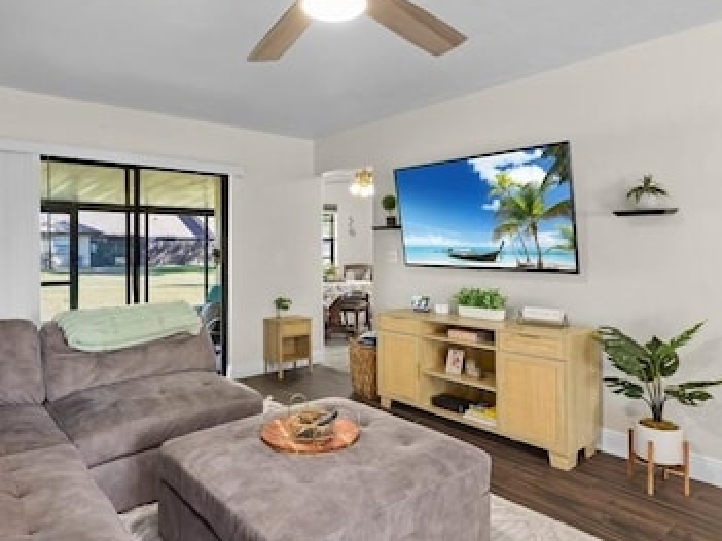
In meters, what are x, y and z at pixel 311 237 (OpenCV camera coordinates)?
(-0.58, -0.39, 5.43)

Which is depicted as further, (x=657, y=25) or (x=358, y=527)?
(x=657, y=25)

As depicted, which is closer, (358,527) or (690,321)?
(358,527)

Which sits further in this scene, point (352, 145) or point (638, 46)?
point (352, 145)

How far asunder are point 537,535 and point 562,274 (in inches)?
68.4

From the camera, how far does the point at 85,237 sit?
4.20 metres

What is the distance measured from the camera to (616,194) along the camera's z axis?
3.18m

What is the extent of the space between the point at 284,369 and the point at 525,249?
2.88 m

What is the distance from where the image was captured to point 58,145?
367cm

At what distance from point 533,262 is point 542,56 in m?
1.37

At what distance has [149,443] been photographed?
7.95 ft

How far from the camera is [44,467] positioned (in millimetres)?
1847

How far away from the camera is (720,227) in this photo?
9.17ft

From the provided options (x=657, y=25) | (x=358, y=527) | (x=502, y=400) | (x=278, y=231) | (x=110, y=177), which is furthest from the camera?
(x=278, y=231)

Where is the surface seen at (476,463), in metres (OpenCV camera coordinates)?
(0.44, 0.76, 2.01)

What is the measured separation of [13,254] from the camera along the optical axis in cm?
355

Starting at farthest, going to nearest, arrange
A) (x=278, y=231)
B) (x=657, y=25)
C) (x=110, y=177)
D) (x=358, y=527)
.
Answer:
(x=278, y=231) → (x=110, y=177) → (x=657, y=25) → (x=358, y=527)

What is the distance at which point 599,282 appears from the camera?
3.27 m

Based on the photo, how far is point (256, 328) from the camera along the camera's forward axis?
16.5 feet

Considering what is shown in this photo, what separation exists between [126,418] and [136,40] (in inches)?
83.5

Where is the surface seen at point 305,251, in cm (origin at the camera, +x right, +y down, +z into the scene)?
(-65, -22, 540)

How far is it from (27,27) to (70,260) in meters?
2.20

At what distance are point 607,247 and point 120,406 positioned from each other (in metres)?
3.05
